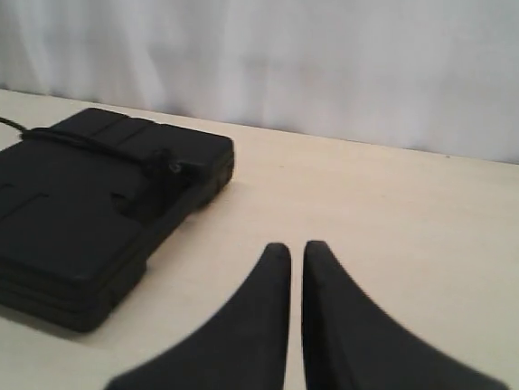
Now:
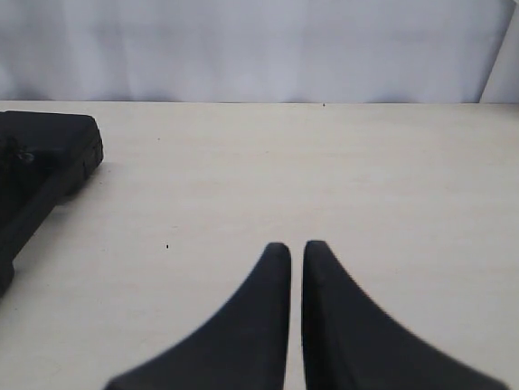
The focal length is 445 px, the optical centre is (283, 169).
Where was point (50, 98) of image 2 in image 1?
[193, 115]
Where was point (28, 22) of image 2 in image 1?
[190, 47]
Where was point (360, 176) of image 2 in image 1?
[485, 242]
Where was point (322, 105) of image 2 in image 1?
[449, 158]
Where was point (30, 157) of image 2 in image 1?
[177, 168]
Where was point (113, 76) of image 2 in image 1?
[251, 103]
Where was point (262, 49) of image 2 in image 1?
[396, 94]
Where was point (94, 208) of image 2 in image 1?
[219, 223]
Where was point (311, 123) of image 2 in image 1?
[435, 175]
